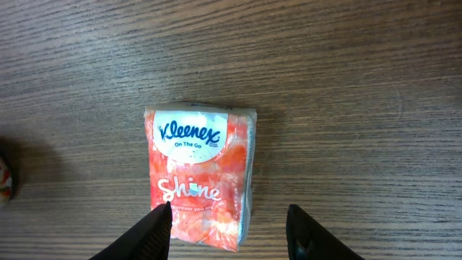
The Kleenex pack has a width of 52 mm.
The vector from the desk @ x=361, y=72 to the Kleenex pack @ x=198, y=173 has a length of 94 mm.
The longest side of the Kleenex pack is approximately 75 mm.
